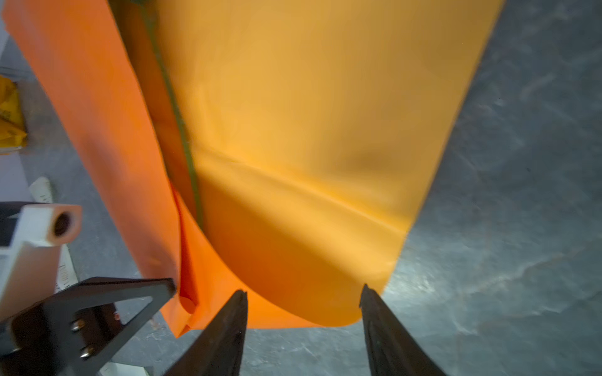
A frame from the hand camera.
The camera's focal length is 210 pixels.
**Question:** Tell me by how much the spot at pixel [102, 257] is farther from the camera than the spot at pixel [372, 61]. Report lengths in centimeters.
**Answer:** 22.7 centimetres

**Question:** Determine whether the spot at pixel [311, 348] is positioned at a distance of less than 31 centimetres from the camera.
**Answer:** yes

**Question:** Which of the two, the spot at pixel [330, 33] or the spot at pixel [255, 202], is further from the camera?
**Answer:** the spot at pixel [255, 202]

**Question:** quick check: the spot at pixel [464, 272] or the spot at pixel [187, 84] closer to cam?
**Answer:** the spot at pixel [464, 272]

